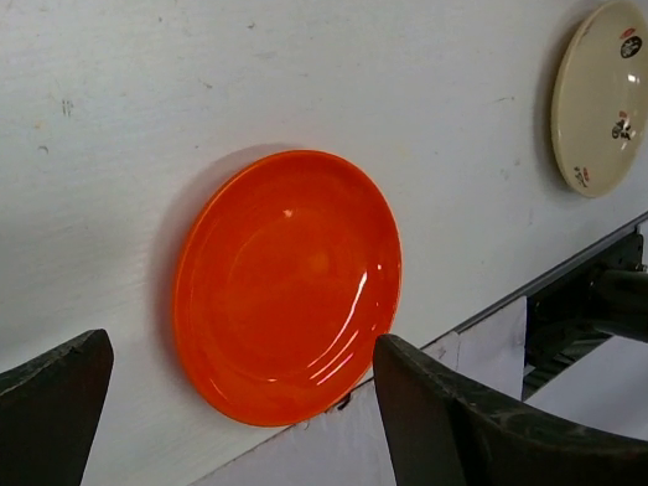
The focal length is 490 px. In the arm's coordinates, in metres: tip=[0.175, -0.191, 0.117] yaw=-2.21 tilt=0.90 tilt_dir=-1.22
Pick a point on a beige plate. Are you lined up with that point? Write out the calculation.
Beige plate: pixel (606, 76)
Where the gripper would land if lowered vertically: (129, 294)
Error right in the image ~ 0.413 m
Error up in the image ~ 0.149 m
Image right, in the arm's axes = (cos(yaw), sin(yaw)) = (cos(-2.21), sin(-2.21)) = (-0.597, -0.803)
Image up, in the arm's axes = (-sin(yaw), cos(yaw)) = (0.803, -0.597)
Move = error right * image right + error up * image up = 0.413 * (-0.597, -0.803) + 0.149 * (0.803, -0.597) = (-0.127, -0.421) m
Target = tip + move = (0.175, -0.191) + (-0.127, -0.421) = (0.048, -0.612) m
Length of the move = sqrt((-0.127)**2 + (-0.421)**2) = 0.440 m
Lined up (within 0.02 m)? 0.440 >= 0.02, so no
